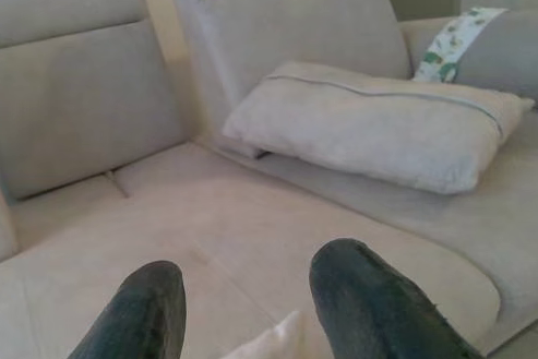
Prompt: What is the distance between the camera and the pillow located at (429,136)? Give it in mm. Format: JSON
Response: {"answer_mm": 728}

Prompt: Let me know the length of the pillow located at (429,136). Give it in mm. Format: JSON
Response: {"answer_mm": 508}

